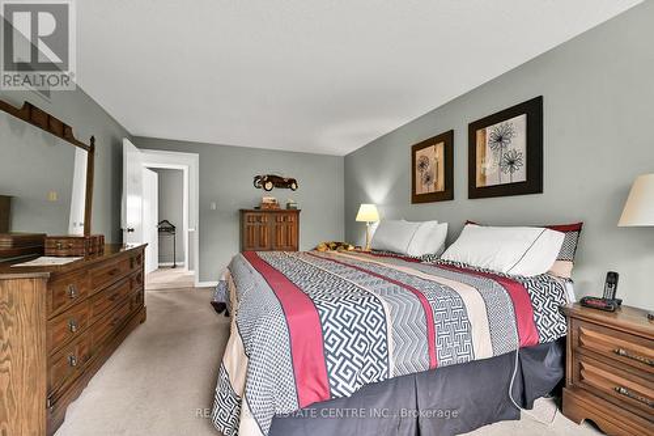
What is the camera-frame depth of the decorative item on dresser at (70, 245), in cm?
201.2
